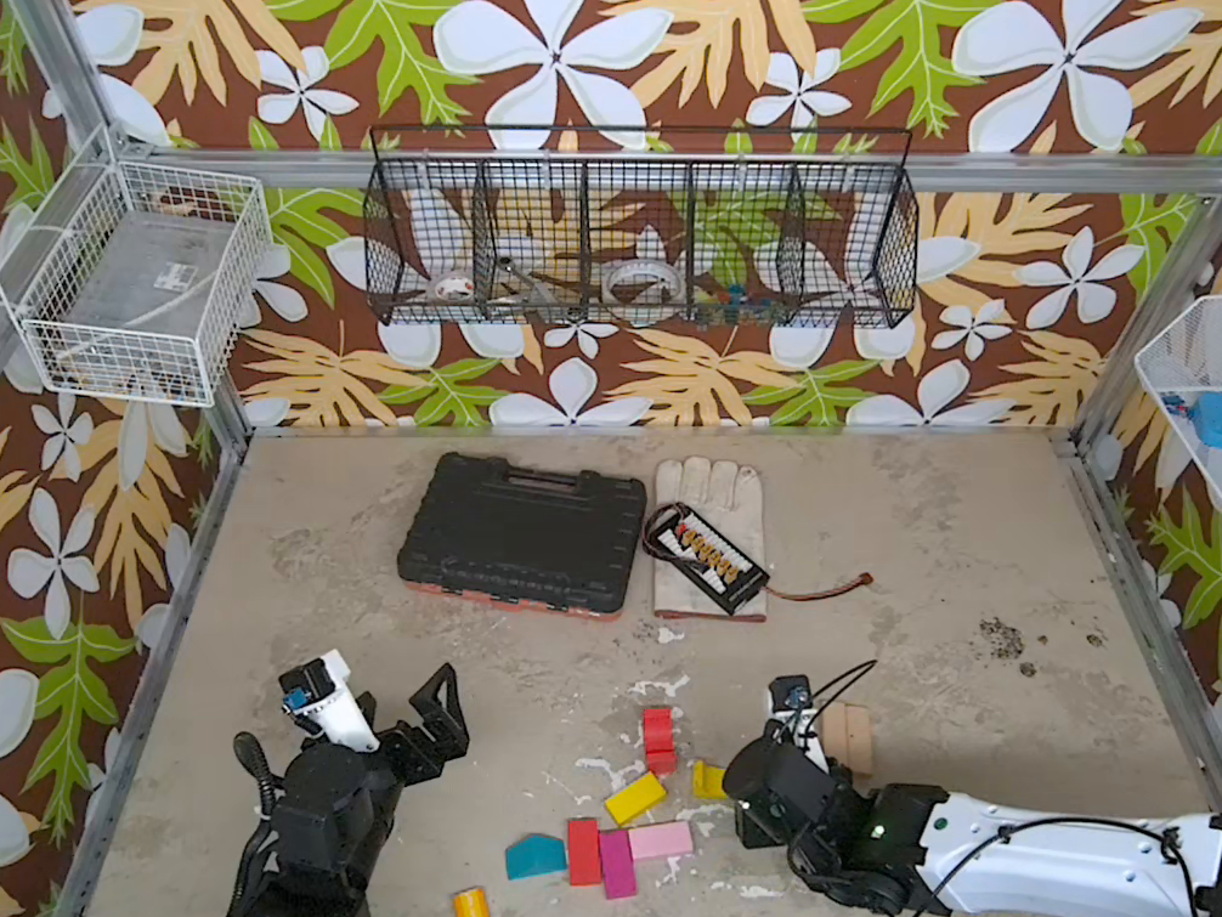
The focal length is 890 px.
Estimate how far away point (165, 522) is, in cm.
109.2
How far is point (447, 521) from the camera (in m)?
1.070
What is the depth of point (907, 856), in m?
0.591
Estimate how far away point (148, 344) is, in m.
0.777
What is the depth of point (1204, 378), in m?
1.031
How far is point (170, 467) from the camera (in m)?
1.100
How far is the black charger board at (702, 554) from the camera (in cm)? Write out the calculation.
Edges: (650, 515), (755, 594)
True size ≈ 16.1 cm
Apparent size = √((755 - 650)² + (594 - 515)²) = 131 px
Distance from the camera = focal length · true size / apparent size = 890 · 16.1 / 131 = 109.4 cm
